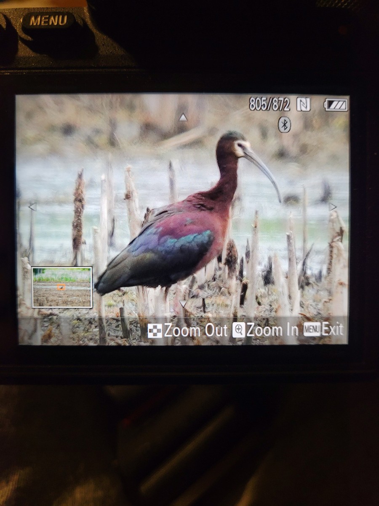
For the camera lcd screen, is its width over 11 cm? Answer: No.
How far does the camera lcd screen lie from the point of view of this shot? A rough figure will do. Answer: 7 cm.
